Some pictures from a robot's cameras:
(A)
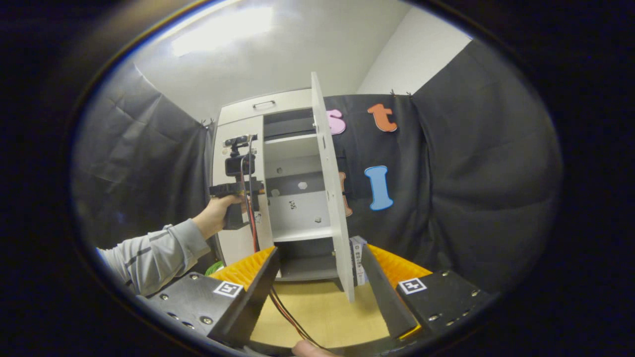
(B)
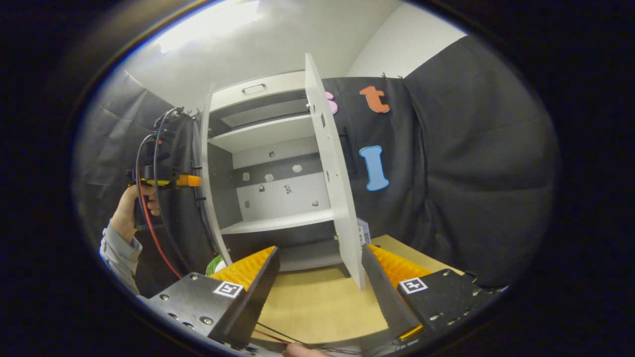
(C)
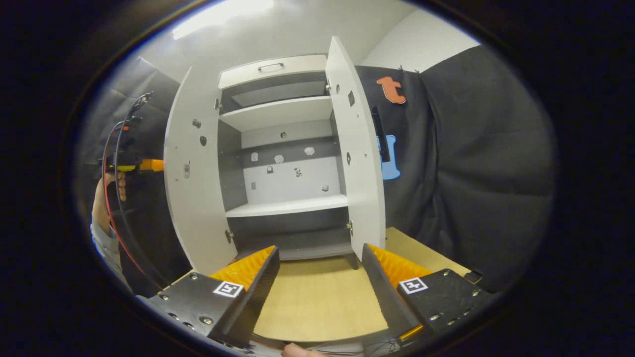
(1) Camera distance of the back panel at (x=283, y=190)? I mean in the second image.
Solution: 82.4 centimeters
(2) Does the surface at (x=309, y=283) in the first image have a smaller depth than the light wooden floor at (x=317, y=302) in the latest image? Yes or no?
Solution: no
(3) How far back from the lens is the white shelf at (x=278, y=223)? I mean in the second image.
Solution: 59.7 centimeters
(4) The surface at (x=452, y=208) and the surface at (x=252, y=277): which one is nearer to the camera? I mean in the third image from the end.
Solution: the surface at (x=252, y=277)
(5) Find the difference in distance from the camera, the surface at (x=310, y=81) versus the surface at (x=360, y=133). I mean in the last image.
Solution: 26.3 centimeters
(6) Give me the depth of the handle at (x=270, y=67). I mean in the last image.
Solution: 46.4 centimeters
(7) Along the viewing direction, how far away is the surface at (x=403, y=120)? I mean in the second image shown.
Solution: 84.3 centimeters
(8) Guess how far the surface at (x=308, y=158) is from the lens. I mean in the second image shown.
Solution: 82.5 centimeters
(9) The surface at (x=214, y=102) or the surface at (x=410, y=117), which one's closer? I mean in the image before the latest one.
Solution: the surface at (x=214, y=102)
